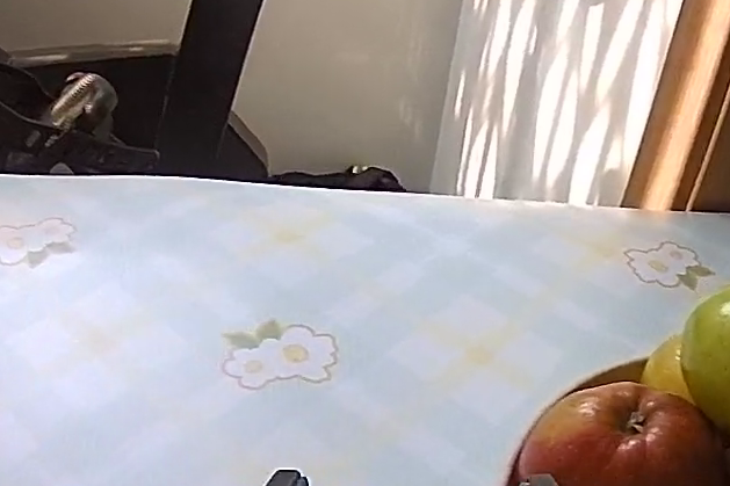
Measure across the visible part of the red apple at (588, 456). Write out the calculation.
True span ≈ 6.3 cm
Endpoints: (517, 459), (721, 451)
Apparent span = √((721 − 517)² + (459 − 451)²) = 204 px
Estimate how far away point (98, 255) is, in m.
0.370
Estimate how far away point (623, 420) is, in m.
0.251
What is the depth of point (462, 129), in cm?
103.6
